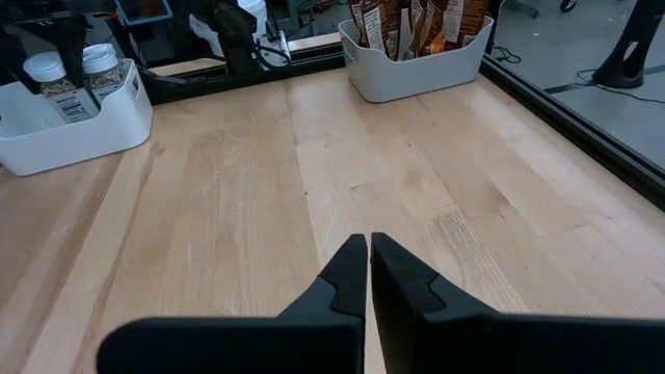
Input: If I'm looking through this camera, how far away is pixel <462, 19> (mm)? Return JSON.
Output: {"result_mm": 466}
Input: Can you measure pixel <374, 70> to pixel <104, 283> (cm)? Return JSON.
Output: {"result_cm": 38.6}
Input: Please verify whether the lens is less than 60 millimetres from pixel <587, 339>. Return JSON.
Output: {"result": true}
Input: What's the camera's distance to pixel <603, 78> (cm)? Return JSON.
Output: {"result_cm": 204.4}
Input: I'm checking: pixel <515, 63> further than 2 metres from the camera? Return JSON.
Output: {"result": true}
